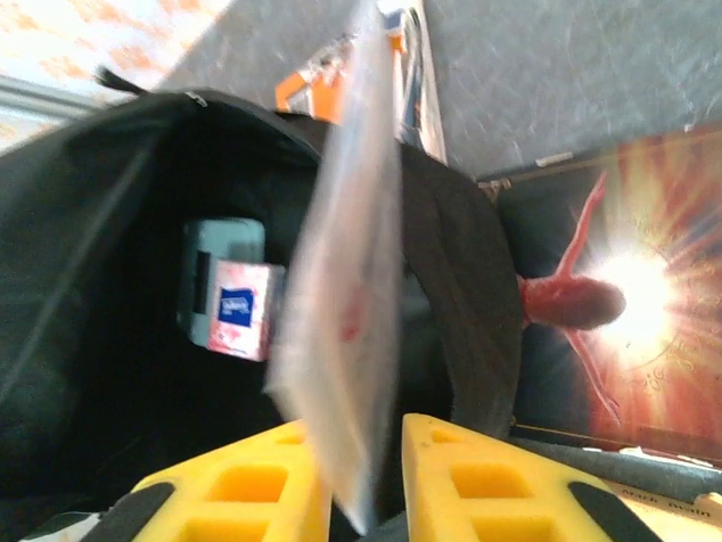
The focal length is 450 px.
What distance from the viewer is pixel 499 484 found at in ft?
0.234

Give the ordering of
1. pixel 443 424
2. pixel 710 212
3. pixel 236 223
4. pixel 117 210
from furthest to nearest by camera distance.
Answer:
pixel 236 223
pixel 117 210
pixel 710 212
pixel 443 424

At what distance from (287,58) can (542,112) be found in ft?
0.834

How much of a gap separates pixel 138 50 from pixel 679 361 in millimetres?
648

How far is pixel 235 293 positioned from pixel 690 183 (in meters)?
0.302

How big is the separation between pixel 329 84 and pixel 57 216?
0.689 ft

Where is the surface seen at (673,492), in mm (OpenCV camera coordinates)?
(142, 100, 199)

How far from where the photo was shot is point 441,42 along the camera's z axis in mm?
286

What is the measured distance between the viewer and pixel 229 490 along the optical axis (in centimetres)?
7.1

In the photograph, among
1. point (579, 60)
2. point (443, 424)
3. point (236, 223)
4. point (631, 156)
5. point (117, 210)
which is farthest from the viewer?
point (236, 223)

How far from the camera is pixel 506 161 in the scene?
25.5 cm

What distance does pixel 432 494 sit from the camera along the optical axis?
0.061 m

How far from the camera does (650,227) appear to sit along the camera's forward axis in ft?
0.643

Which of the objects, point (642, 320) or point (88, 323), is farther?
point (88, 323)

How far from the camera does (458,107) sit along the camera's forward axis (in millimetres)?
277

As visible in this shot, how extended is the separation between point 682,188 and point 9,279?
0.316m

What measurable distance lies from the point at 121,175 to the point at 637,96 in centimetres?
27.5

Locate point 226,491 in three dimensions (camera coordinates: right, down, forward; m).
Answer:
(-0.021, 0.035, 0.070)

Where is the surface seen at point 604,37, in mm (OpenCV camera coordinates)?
(122, -117, 218)

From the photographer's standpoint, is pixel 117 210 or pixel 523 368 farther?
pixel 117 210

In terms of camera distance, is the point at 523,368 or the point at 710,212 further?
the point at 523,368

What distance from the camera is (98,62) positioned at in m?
0.577

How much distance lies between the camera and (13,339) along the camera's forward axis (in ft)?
0.734
